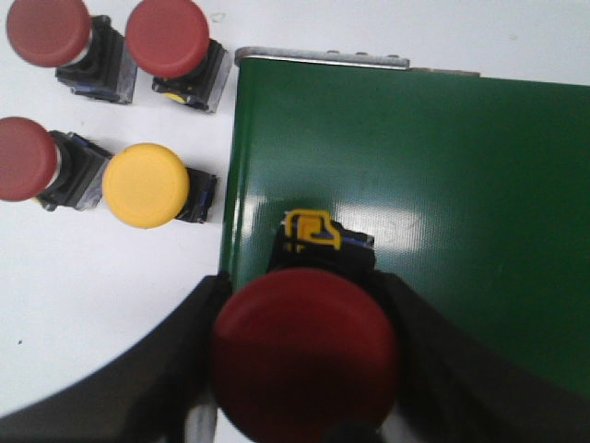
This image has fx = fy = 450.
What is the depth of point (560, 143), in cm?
20.7
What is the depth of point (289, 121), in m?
0.21
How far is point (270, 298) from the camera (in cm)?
9.5
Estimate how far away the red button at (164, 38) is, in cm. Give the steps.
Real span ~ 3.7 cm
Edge pixels: (125, 38), (208, 38)
Span in pixels = 208 - 125 = 83 px
Depth = focal length * real span / span in pixels = 450 * 3.7 / 83 = 20.1 cm
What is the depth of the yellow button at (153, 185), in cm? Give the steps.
Real span ~ 3.8 cm
Edge pixels: (103, 185), (188, 185)
Span in pixels = 188 - 103 = 85 px
Depth = focal length * real span / span in pixels = 450 * 3.8 / 85 = 20.1 cm
